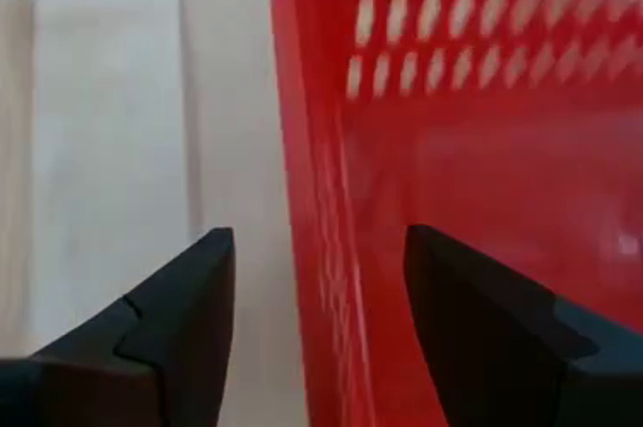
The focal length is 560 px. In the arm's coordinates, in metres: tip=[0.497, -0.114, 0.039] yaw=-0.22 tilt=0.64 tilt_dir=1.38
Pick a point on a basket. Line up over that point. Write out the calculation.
Basket: pixel (546, 87)
Where the gripper would land: (311, 269)
Gap right in the image ≈ 0.065 m
Gap up in the image ≈ 0.047 m
Image right, in the arm's axes = (cos(yaw), sin(yaw)) = (cos(-0.22), sin(-0.22)) = (0.976, -0.218)
Image up, in the arm's axes = (-sin(yaw), cos(yaw)) = (0.218, 0.976)
Move = gap right · image right + gap up · image up = 0.065 · (0.976, -0.218) + 0.047 · (0.218, 0.976) = (0.074, 0.032) m
New position = tip + move = (0.497, -0.114) + (0.074, 0.032) = (0.571, -0.082) m
Length of the move = √(0.074² + 0.032²) = 0.081 m
Lined up already (within 0.02 m)? 0.081 ≥ 0.02, so no
